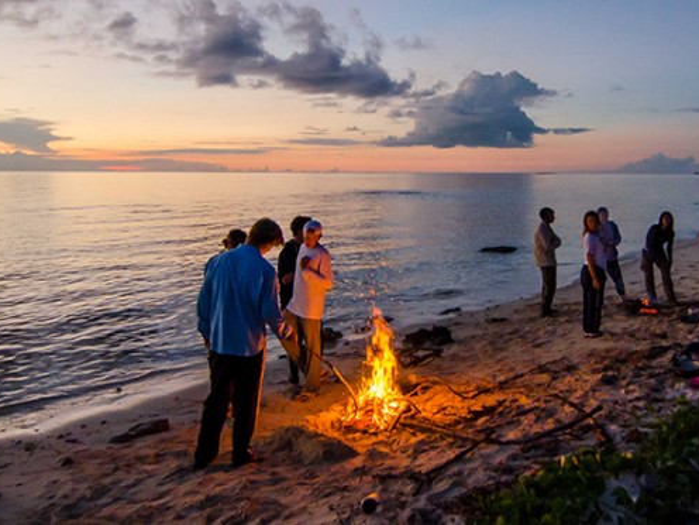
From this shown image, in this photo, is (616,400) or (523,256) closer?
(616,400)

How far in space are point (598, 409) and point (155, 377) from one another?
8226mm

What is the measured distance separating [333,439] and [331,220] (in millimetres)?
48606

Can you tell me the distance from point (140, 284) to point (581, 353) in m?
17.6

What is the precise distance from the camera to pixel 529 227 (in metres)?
44.4

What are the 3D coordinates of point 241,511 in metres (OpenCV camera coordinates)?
(-0.81, 1.91, 5.28)

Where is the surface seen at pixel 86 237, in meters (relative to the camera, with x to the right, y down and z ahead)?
(-15.23, -1.45, 41.56)

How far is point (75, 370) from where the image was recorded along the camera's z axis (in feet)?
41.8

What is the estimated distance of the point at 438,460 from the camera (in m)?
5.61

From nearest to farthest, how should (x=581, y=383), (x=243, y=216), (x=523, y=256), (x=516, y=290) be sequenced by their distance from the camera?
(x=581, y=383), (x=516, y=290), (x=523, y=256), (x=243, y=216)

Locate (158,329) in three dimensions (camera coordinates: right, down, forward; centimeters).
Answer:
(-435, 155, 1618)

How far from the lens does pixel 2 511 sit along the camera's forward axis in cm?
623

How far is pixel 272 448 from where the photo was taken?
21.5 ft

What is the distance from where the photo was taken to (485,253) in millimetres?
30490

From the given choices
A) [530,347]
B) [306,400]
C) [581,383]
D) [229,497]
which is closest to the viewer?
[229,497]

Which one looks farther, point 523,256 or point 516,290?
point 523,256

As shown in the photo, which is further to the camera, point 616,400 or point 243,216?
point 243,216

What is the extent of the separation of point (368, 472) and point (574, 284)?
14.6 meters

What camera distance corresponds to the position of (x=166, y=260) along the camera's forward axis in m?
30.1

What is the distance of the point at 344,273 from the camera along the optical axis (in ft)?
83.2

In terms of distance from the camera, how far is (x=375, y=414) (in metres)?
7.09

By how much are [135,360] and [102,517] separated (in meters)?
7.91

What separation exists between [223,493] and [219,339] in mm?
1276
